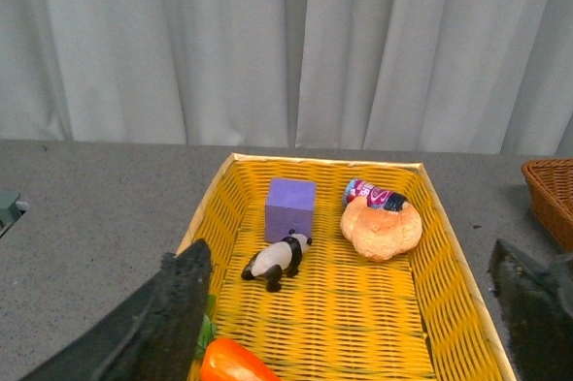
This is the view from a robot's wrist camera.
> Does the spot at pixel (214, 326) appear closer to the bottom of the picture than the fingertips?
yes
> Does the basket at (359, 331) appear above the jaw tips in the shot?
no
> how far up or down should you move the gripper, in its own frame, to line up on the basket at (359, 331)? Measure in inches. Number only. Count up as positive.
-10.2
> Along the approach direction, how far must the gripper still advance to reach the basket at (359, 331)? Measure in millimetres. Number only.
184
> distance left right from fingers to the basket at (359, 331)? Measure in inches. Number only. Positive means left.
-1.6
